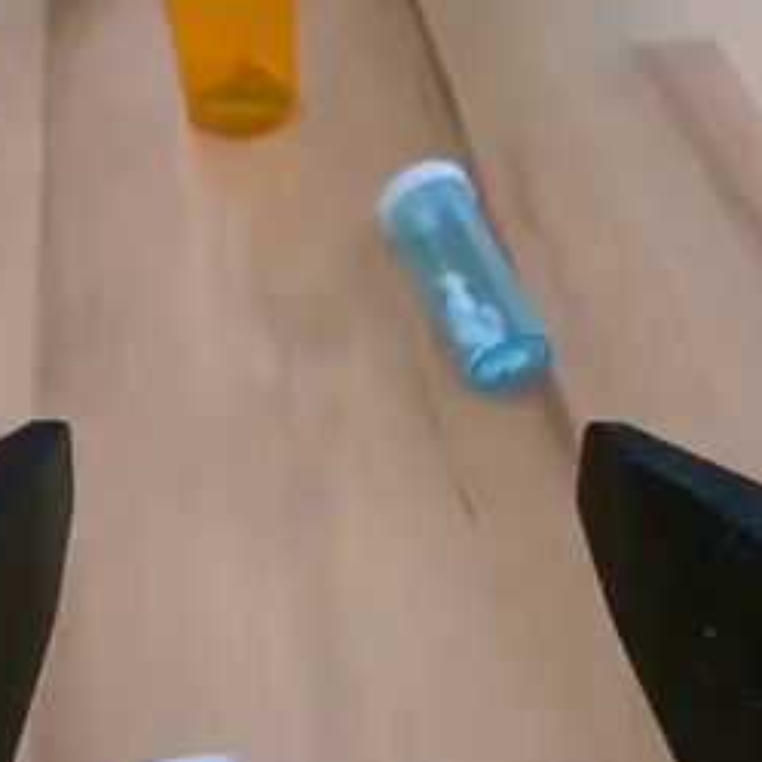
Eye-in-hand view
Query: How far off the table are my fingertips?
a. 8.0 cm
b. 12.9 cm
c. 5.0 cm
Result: b
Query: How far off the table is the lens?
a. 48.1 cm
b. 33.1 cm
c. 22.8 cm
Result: c
